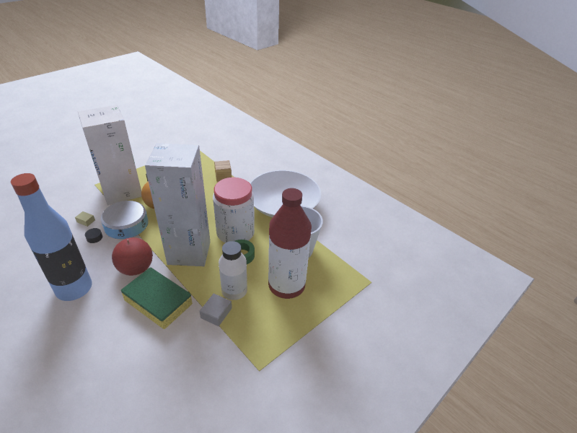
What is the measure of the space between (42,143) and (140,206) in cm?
43.6

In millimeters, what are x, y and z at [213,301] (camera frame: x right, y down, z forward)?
(-124, 139, 679)

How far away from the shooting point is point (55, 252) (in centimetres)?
62.6

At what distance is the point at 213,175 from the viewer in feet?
3.22

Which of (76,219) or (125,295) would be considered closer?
(125,295)

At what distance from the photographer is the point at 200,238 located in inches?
28.23

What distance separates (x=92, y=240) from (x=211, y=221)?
0.23 m

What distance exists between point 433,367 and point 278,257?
0.29 metres

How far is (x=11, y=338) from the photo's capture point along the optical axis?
2.098 feet

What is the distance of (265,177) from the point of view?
3.044 ft

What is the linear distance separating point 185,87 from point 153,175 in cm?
80.3

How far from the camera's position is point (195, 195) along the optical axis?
0.66 m

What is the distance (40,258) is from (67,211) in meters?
0.26

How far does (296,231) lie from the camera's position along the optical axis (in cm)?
62.0

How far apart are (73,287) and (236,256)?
0.918 feet

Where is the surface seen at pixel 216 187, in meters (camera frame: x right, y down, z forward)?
(-0.131, -0.052, 0.756)

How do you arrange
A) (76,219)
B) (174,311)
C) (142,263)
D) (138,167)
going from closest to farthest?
(174,311)
(142,263)
(76,219)
(138,167)

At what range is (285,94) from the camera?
2748 mm

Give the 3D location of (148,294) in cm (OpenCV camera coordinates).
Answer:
(-23.1, 12.9, 67.9)

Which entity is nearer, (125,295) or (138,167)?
(125,295)

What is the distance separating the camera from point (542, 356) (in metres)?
1.35

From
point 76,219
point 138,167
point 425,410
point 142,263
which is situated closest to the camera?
point 425,410

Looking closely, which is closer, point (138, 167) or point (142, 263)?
point (142, 263)
